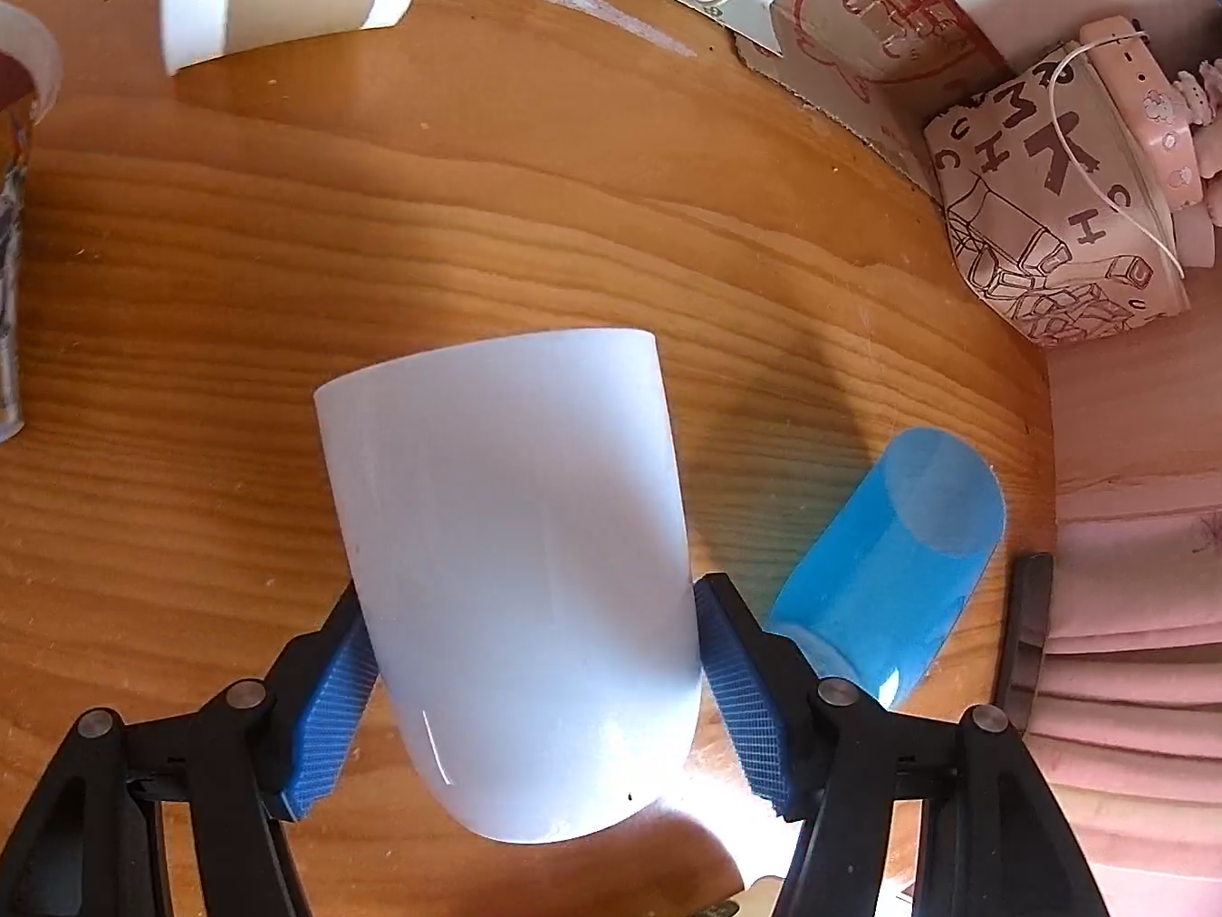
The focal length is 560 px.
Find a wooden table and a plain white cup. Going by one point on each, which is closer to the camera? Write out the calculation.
Wooden table: pixel (264, 305), depth ≈ 14.1 cm
Plain white cup: pixel (527, 586), depth ≈ 7.7 cm
Depths: 7.7 < 14.1
Closer to the camera: plain white cup
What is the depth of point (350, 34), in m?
0.158
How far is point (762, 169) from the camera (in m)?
0.216
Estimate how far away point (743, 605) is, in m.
0.094
